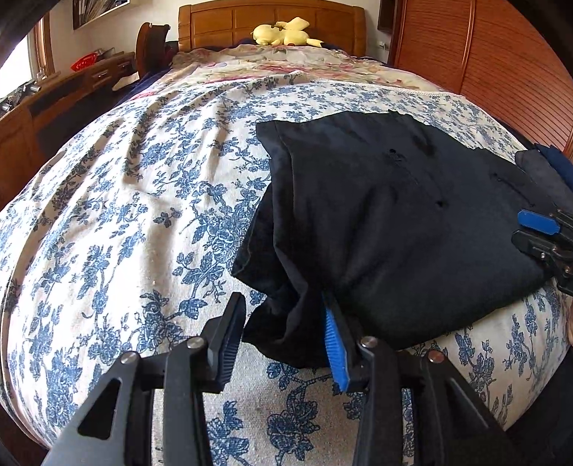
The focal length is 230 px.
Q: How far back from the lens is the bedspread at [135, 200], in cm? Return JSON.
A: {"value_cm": 19.6}
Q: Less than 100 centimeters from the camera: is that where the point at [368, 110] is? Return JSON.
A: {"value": true}
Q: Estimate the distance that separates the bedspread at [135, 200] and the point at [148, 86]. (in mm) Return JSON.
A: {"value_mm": 872}
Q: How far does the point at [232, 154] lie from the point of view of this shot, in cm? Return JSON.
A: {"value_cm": 25.8}
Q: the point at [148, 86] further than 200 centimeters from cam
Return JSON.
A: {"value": false}
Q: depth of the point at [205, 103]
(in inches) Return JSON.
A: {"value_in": 15.6}
